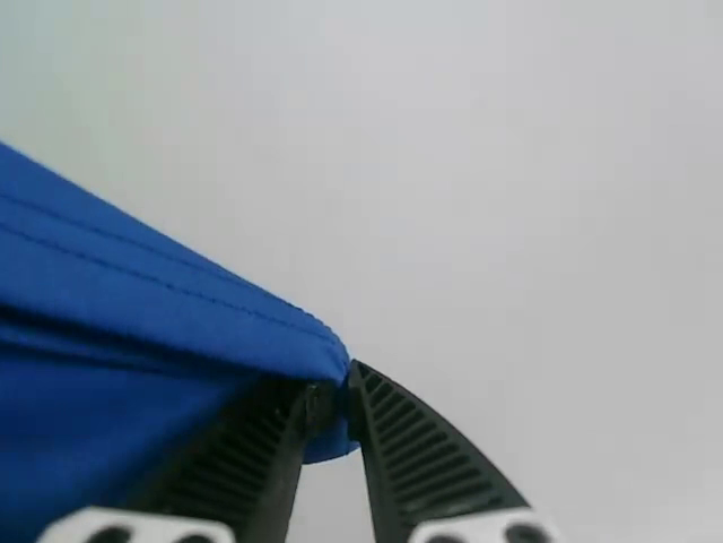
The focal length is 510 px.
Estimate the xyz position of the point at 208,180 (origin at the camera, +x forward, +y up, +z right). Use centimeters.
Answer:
(31.7, 5.7, -10.1)

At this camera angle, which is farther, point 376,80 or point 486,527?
point 376,80

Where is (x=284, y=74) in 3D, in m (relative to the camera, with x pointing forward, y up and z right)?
(0.306, 0.119, -0.053)

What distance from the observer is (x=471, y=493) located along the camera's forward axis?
0.082 metres

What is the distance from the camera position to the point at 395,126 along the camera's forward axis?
0.991ft

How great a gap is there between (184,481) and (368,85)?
265 mm

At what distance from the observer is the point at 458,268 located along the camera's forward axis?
0.318 m

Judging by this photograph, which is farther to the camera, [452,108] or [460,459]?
[452,108]

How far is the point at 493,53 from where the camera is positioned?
0.297 m

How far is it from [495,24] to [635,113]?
0.316 ft

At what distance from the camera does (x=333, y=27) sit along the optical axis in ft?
0.988

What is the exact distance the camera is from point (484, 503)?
80 mm

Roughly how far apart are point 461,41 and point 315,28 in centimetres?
8.6

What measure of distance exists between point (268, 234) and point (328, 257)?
40mm

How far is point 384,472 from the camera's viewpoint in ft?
0.292

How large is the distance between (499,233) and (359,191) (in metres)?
0.089

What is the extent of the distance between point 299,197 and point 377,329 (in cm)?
9.8

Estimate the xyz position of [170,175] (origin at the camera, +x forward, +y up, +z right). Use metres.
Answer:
(0.319, 0.060, -0.126)

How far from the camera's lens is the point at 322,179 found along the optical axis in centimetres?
30.9

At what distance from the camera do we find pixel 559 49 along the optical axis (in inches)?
11.63

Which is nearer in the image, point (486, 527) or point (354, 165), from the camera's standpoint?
point (486, 527)
